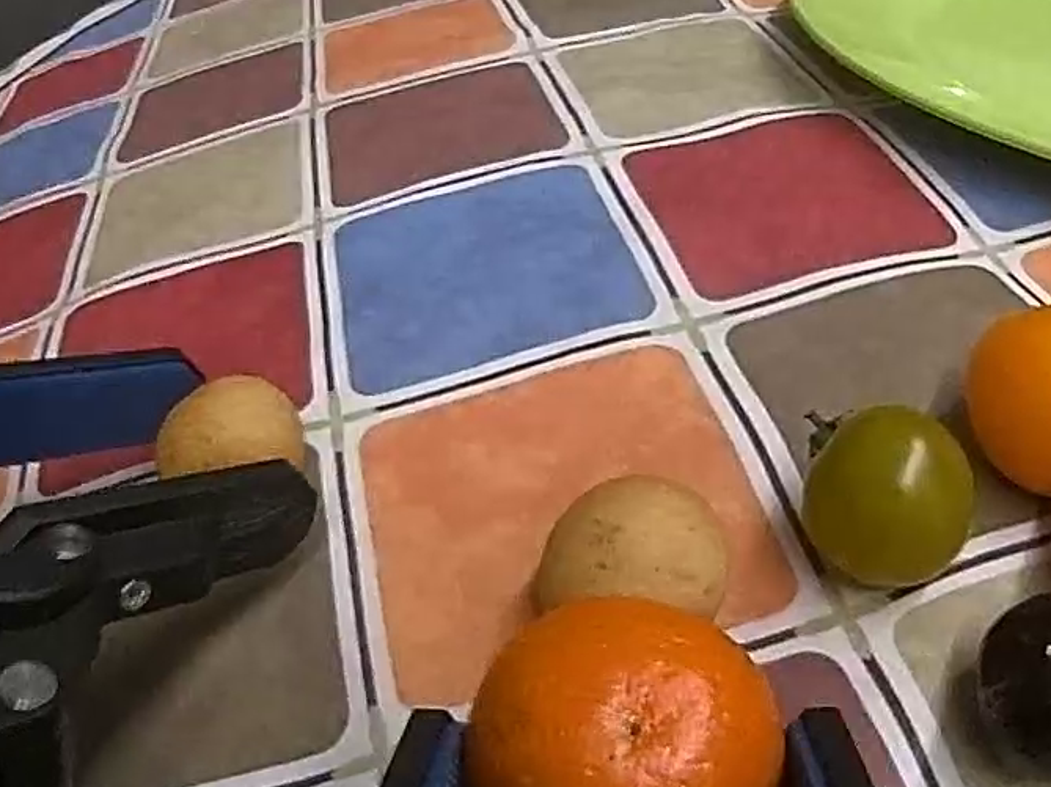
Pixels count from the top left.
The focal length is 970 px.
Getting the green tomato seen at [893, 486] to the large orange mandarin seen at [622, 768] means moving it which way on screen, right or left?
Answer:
Left.
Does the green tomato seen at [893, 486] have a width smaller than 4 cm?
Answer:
Yep.
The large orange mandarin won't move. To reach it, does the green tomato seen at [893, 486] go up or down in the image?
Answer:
Down.
